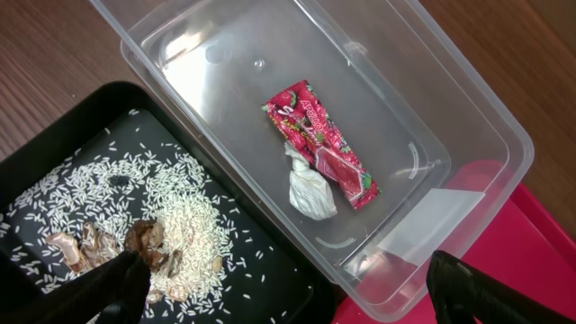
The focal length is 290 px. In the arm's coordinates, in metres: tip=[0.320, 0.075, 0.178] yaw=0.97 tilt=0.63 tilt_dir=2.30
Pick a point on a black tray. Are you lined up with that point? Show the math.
Black tray: pixel (294, 292)
Spot straight below the gripper: (252, 227)
Gap right in the image ~ 0.041 m
Gap up in the image ~ -0.060 m
Image right, in the arm's axes = (cos(yaw), sin(yaw)) = (cos(0.97), sin(0.97)) = (0.565, 0.825)
Image up, in the arm's axes = (-sin(yaw), cos(yaw)) = (-0.825, 0.565)
Move = gap right * image right + gap up * image up = 0.041 * (0.565, 0.825) + (-0.060) * (-0.825, 0.565) = (0.073, 0.000) m
Goal = tip + move = (0.320, 0.075) + (0.073, 0.000) = (0.393, 0.075) m
Length of the move = sqrt(0.073**2 + 0.000**2) = 0.073 m
Lined up (within 0.02 m)? 0.073 >= 0.02, so no
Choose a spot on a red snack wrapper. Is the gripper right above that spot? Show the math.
Red snack wrapper: pixel (294, 109)
Spot straight below the gripper: (252, 227)
Gap right in the image ~ 0.035 m
Gap up in the image ~ 0.111 m
Image right, in the arm's axes = (cos(yaw), sin(yaw)) = (cos(0.97), sin(0.97)) = (0.565, 0.825)
Image up, in the arm's axes = (-sin(yaw), cos(yaw)) = (-0.825, 0.565)
Move = gap right * image right + gap up * image up = 0.035 * (0.565, 0.825) + 0.111 * (-0.825, 0.565) = (-0.072, 0.092) m
Goal = tip + move = (0.320, 0.075) + (-0.072, 0.092) = (0.248, 0.167) m
Length of the move = sqrt((-0.072)**2 + 0.092**2) = 0.117 m
Lined up (within 0.02 m)? 0.117 >= 0.02, so no
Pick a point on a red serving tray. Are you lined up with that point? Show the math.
Red serving tray: pixel (523, 251)
Spot straight below the gripper: (252, 227)
Gap right in the image ~ 0.303 m
Gap up in the image ~ -0.028 m
Image right, in the arm's axes = (cos(yaw), sin(yaw)) = (cos(0.97), sin(0.97)) = (0.565, 0.825)
Image up, in the arm's axes = (-sin(yaw), cos(yaw)) = (-0.825, 0.565)
Move = gap right * image right + gap up * image up = 0.303 * (0.565, 0.825) + (-0.028) * (-0.825, 0.565) = (0.194, 0.234) m
Goal = tip + move = (0.320, 0.075) + (0.194, 0.234) = (0.514, 0.309) m
Length of the move = sqrt(0.194**2 + 0.234**2) = 0.304 m
Lined up (within 0.02 m)? 0.304 >= 0.02, so no
